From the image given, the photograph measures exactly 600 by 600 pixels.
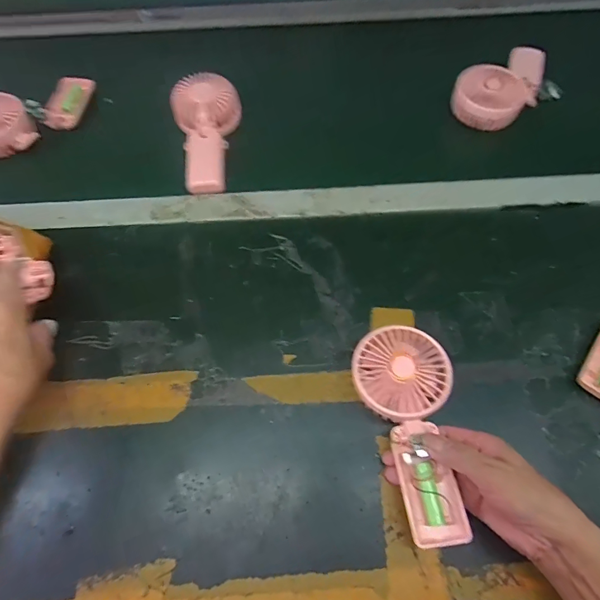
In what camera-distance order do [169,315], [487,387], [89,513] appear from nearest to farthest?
[89,513] < [487,387] < [169,315]

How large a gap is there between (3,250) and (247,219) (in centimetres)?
27.4

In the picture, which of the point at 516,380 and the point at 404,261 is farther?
the point at 404,261

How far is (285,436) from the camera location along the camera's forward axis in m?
0.39

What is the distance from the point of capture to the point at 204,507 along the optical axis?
0.36 metres

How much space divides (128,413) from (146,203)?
26.3 centimetres

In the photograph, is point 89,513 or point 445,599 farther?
point 89,513

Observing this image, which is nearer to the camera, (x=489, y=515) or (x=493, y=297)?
(x=489, y=515)

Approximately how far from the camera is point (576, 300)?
44.7cm

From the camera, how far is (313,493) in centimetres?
36.7

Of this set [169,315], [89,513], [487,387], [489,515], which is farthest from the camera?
[169,315]

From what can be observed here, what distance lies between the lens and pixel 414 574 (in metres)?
0.34

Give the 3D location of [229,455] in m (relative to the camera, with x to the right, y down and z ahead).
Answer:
(-0.066, 0.147, 0.379)

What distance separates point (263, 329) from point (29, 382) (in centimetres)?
21.5

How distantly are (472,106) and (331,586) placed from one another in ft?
1.87

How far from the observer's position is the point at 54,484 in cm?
37.3

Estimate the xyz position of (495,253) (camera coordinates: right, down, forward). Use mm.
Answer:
(227, -54, 466)

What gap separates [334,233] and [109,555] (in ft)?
1.28

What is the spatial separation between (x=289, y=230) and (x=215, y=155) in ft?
0.48

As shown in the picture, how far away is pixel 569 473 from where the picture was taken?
14.41 inches

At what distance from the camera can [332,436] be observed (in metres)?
0.39

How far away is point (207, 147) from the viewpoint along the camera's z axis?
527 millimetres

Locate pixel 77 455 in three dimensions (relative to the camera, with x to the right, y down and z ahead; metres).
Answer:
(-0.211, 0.148, 0.382)
